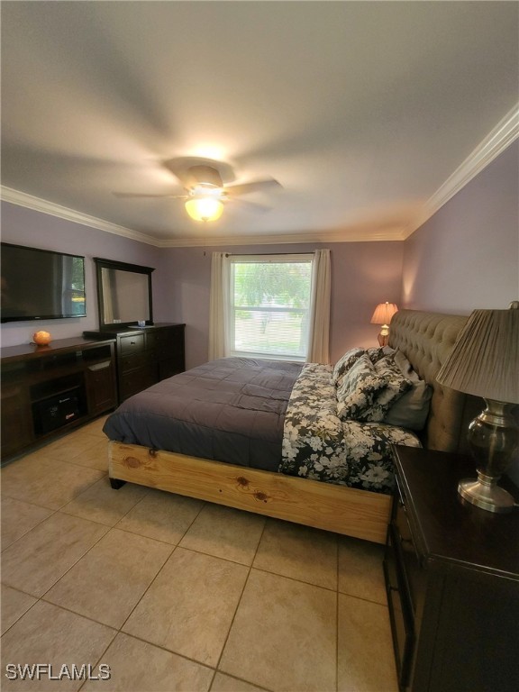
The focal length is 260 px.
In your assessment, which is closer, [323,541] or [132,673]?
[132,673]

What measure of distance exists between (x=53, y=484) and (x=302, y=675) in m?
1.97

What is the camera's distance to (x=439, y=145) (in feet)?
5.15

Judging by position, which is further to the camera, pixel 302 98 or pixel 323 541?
pixel 323 541

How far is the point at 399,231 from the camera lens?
10.9ft

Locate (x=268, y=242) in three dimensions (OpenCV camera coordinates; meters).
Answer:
(0.14, -1.50, 3.82)

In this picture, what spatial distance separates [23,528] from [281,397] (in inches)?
70.5

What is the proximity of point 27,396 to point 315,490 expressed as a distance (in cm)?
246

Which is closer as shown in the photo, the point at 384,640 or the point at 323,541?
the point at 384,640

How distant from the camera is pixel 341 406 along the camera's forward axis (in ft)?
5.48

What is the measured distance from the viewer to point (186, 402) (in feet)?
5.95

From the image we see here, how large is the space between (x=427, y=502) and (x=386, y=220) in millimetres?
2933

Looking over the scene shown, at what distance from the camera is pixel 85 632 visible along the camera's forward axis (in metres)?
1.12

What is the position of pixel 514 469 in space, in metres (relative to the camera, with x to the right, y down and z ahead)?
(1.10, 0.53, 1.13)

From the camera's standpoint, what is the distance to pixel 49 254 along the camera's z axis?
2.63 meters

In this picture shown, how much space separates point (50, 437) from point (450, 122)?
3.78 meters

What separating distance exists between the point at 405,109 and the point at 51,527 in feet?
9.94

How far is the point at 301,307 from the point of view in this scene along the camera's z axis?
3.89 metres

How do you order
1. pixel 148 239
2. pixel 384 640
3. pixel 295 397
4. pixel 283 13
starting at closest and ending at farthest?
pixel 283 13
pixel 384 640
pixel 295 397
pixel 148 239

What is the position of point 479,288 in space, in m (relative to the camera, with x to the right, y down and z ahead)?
(1.30, -0.34, 1.55)

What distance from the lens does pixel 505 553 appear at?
759 millimetres

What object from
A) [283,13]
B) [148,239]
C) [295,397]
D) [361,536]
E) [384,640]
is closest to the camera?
[283,13]

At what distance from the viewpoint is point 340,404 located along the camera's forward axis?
1.73 meters
